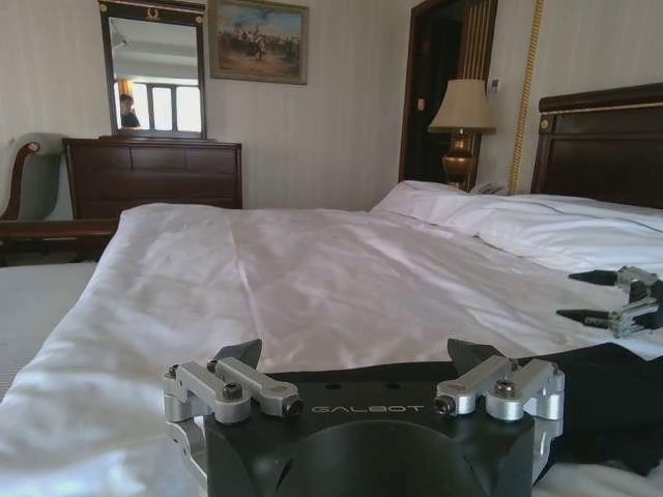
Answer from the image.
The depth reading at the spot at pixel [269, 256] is 97 cm.
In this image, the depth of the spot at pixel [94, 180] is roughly 277 cm.
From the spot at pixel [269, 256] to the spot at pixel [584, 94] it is 192 cm.
